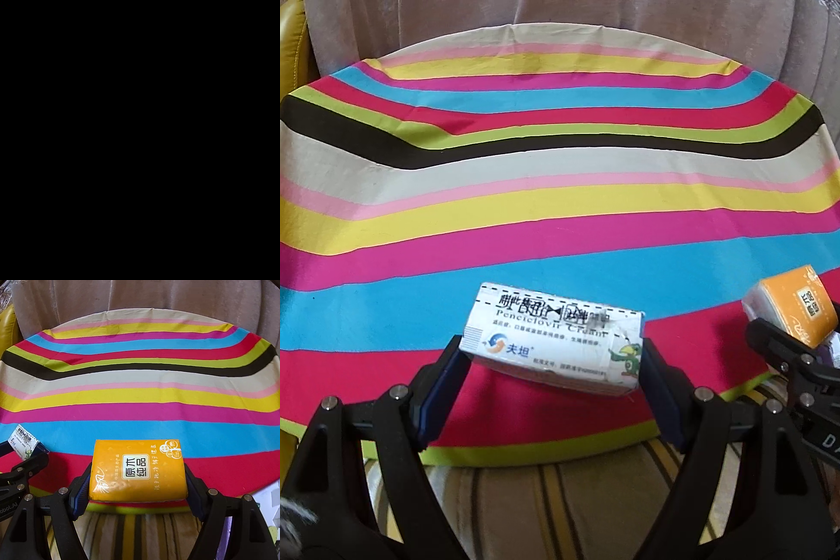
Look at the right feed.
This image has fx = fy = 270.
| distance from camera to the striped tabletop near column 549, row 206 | 23.4 cm. |
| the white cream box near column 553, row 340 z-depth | 10.0 cm. |
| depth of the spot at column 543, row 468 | 11.6 cm. |
